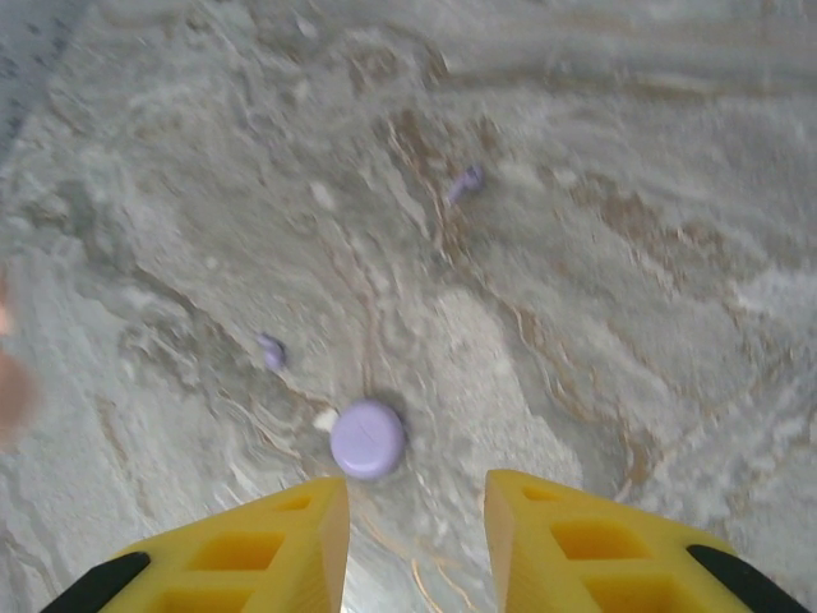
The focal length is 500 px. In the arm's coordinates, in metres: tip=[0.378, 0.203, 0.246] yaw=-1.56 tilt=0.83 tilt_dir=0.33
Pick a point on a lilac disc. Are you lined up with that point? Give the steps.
Lilac disc: at (368, 438)
Where the gripper would land if it went straight down: (538, 483)
Error right in the image ≈ -0.101 m
Error up in the image ≈ 0.028 m
Image right, in the arm's axes = (cos(yaw), sin(yaw)) = (cos(-1.56), sin(-1.56)) = (0.011, -1.000)
Image up, in the arm's axes = (-sin(yaw), cos(yaw)) = (1.000, 0.011)
Move = error right × image right + error up × image up = -0.101 × (0.011, -1.000) + 0.028 × (1.000, 0.011) = (0.027, 0.101) m
Goal = tip + move = (0.378, 0.203) + (0.027, 0.101) = (0.405, 0.304) m
Length of the move = √(0.027² + 0.101²) = 0.105 m
Lined up (within 0.02 m)? 0.105 ≥ 0.02, so no
